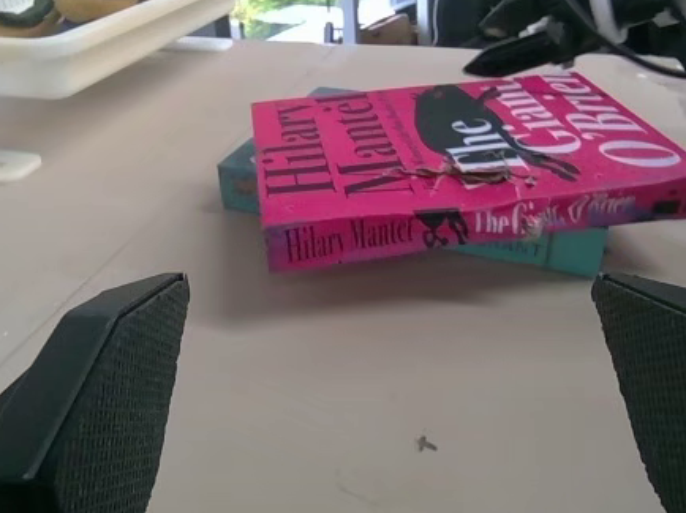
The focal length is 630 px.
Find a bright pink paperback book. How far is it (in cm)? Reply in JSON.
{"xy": [400, 171], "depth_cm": 32.0}
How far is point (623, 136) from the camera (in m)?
0.344
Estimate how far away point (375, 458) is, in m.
0.234
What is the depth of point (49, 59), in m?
0.436
